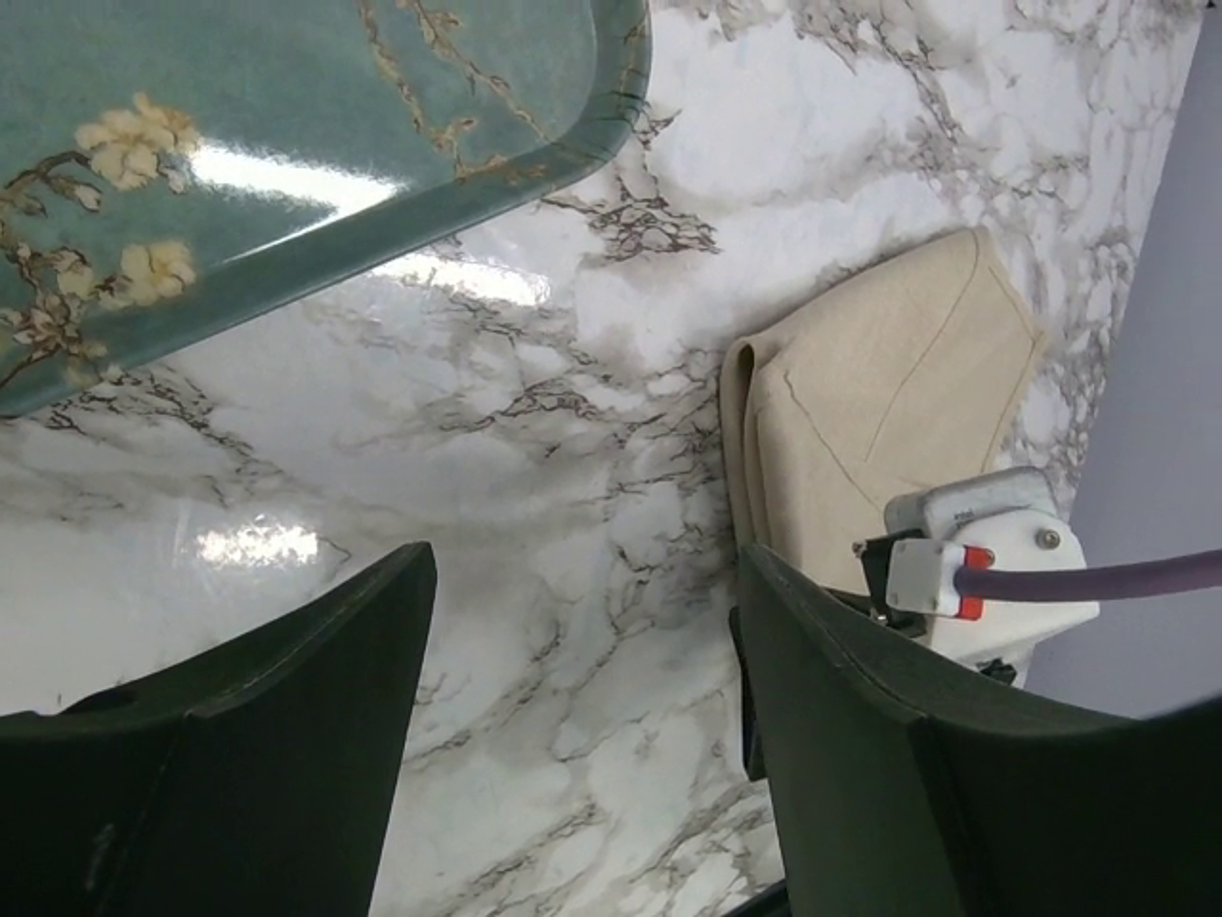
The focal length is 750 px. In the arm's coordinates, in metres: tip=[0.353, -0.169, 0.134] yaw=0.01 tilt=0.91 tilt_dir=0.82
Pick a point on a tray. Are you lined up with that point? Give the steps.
Tray: at (218, 157)
Going straight down, the gripper lands at: (350, 455)
Error right in the image ~ -0.030 m
Error up in the image ~ 0.083 m
Image right, in the arm's axes = (cos(yaw), sin(yaw)) = (cos(0.01), sin(0.01)) = (1.000, 0.010)
Image up, in the arm's axes = (-sin(yaw), cos(yaw)) = (-0.010, 1.000)
Move = error right * image right + error up * image up = -0.030 * (1.000, 0.010) + 0.083 * (-0.010, 1.000) = (-0.031, 0.083) m
Goal = tip + move = (0.353, -0.169) + (-0.031, 0.083) = (0.322, -0.086) m
Length of the move = sqrt((-0.031)**2 + 0.083**2) = 0.089 m
Lined up (within 0.02 m)? 0.089 >= 0.02, so no
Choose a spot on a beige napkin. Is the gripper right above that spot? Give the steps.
Beige napkin: at (881, 396)
Going straight down, the gripper lands at: (350, 455)
Error right in the image ~ 0.297 m
Error up in the image ~ -0.015 m, after correcting for the viewing angle (in raw pixels, the point is above the landing spot)
Image right, in the arm's axes = (cos(yaw), sin(yaw)) = (cos(0.01), sin(0.01)) = (1.000, 0.010)
Image up, in the arm's axes = (-sin(yaw), cos(yaw)) = (-0.010, 1.000)
Move = error right * image right + error up * image up = 0.297 * (1.000, 0.010) + (-0.015) * (-0.010, 1.000) = (0.297, -0.012) m
Goal = tip + move = (0.353, -0.169) + (0.297, -0.012) = (0.650, -0.181) m
Length of the move = sqrt(0.297**2 + (-0.012)**2) = 0.297 m
Lined up (within 0.02 m)? 0.297 >= 0.02, so no
